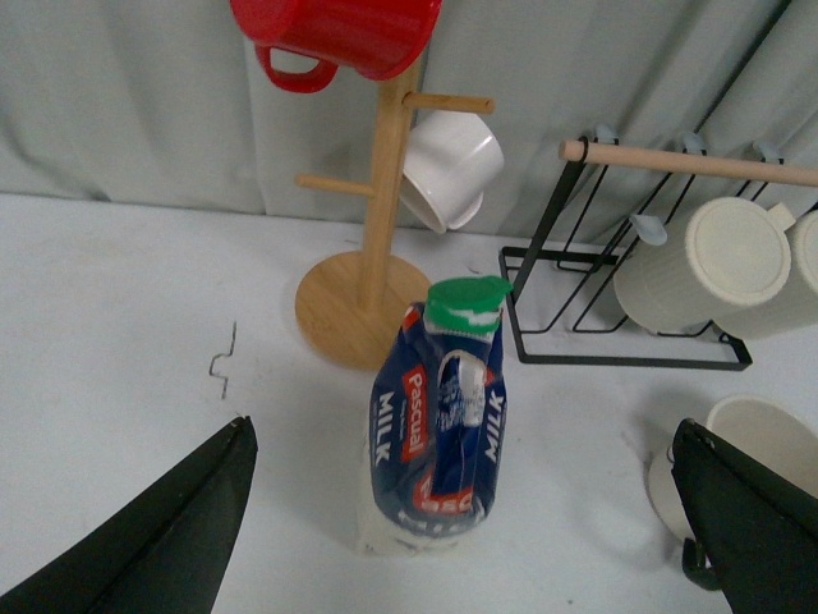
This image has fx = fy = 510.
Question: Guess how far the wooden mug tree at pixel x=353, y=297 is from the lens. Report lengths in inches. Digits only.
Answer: 17.5

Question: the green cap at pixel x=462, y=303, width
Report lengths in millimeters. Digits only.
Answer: 28

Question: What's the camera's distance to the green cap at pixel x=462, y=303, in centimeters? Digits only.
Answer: 19.8

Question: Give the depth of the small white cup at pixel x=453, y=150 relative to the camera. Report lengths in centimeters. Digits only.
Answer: 34.5

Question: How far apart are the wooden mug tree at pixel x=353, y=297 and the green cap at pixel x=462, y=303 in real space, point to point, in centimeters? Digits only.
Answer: 25.6

